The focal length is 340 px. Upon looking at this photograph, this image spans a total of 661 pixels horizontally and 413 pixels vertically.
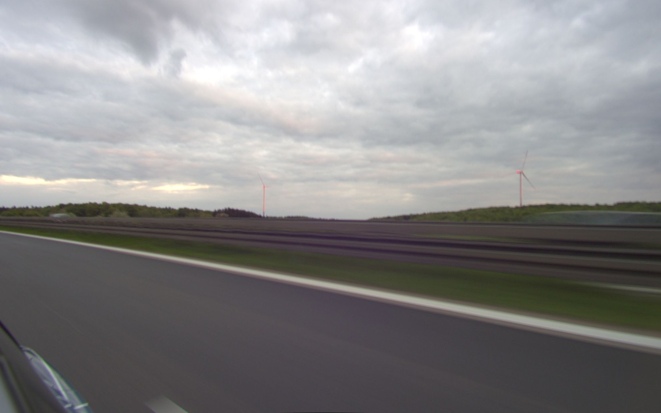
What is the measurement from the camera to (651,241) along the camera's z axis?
4465mm

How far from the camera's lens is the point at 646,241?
4499 mm

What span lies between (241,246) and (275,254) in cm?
117

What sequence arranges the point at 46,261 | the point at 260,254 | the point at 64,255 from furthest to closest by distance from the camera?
the point at 64,255 → the point at 46,261 → the point at 260,254

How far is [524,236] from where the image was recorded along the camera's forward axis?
540 cm

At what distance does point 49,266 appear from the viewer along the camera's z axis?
974 centimetres

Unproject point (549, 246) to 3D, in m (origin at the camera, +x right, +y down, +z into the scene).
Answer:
(4.60, 0.83, 7.07)

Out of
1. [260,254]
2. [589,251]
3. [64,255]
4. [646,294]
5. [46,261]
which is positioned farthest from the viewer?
[64,255]

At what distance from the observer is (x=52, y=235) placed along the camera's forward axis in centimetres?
2325

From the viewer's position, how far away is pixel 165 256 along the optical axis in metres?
11.3

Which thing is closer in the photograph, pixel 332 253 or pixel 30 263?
pixel 332 253

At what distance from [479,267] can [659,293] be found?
86.3 inches

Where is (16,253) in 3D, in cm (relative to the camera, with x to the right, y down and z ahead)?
(-1224, 183, 1361)

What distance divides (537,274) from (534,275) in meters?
0.04

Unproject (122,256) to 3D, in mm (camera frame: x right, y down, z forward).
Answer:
(-7161, 1749, 12104)

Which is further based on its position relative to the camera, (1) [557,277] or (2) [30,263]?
(2) [30,263]

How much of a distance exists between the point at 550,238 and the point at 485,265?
100 cm

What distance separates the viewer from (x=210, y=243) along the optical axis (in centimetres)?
1082

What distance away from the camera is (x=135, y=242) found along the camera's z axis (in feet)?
51.0

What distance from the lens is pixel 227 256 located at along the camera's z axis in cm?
1041

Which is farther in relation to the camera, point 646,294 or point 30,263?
point 30,263

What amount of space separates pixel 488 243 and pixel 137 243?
1387 centimetres

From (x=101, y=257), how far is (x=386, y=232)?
9.89 m
